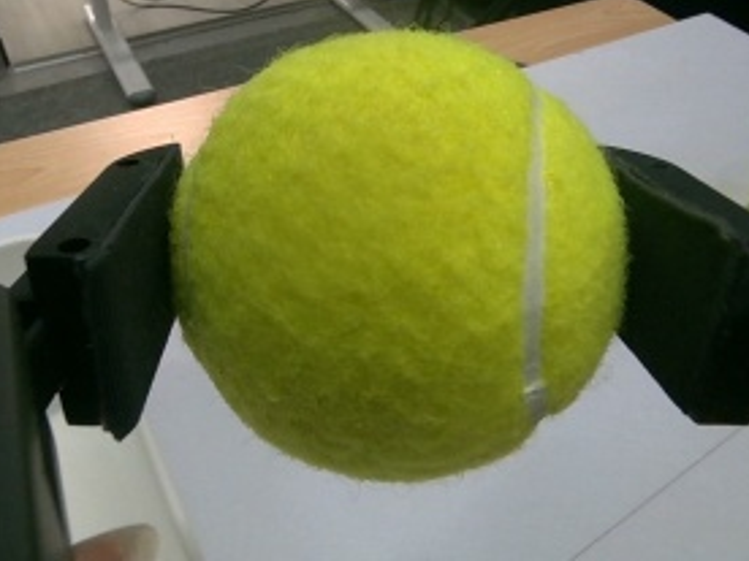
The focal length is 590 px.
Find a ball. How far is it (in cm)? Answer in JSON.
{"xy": [397, 247], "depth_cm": 7.0}
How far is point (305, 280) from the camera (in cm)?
7.3
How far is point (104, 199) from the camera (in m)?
0.088
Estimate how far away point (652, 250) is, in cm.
9.1
